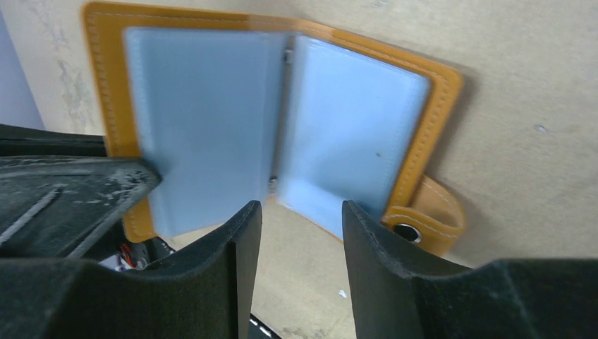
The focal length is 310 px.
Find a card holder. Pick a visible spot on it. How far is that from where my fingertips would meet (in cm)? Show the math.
Where the fingertips would meet: pixel (301, 206), depth ≈ 15.0 cm
Card holder: pixel (269, 106), depth ≈ 14.5 cm
Forward = object depth - fingertip depth = 14.5 - 15.0 = -0.5 cm
Right of the fingertips ≈ -1.5 cm
Down from the fingertips ≈ -4.7 cm
Distance = sqrt(forward^2 + right^2 + down^2) = sqrt((-0.5)^2 + (-1.5)^2 + (-4.7)^2) = 5.0 cm
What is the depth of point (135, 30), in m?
0.101
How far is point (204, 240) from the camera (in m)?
0.096
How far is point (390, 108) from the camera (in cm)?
11.7
